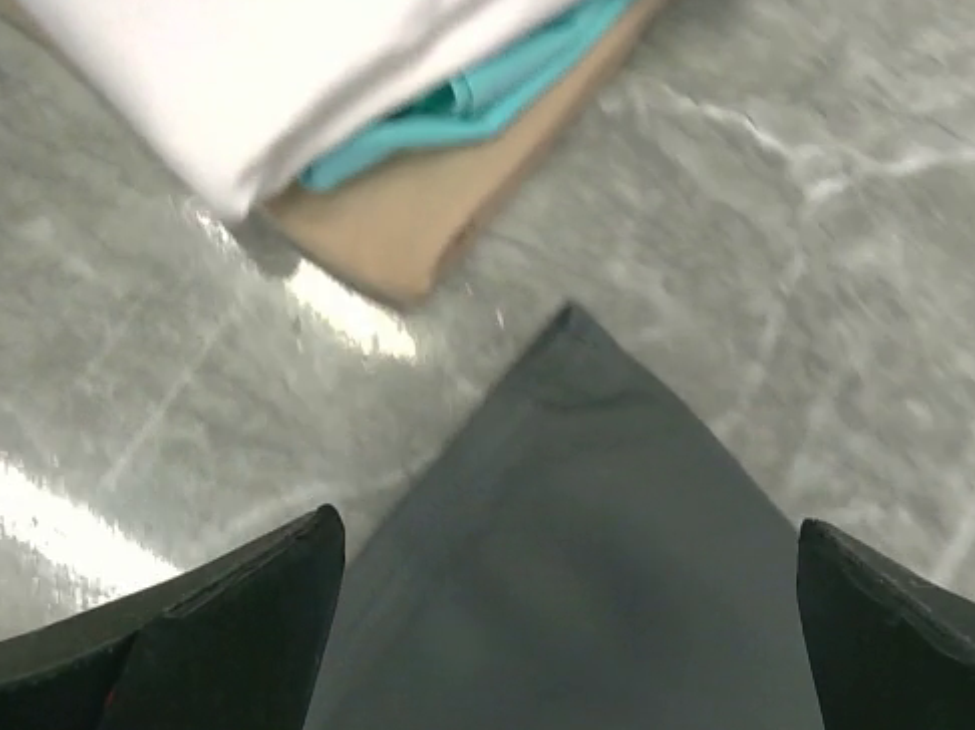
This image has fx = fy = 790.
find the forward offset of the grey cloth near (564,720) from the fingertips along the tool axis
Answer in centimetres. Leave out the unit.
Answer:
2.4
What lateral offset do the fingertips have to make up to be aligned with the grey cloth near (564,720)? Answer in centimetres.
Answer:
0.7 to the left
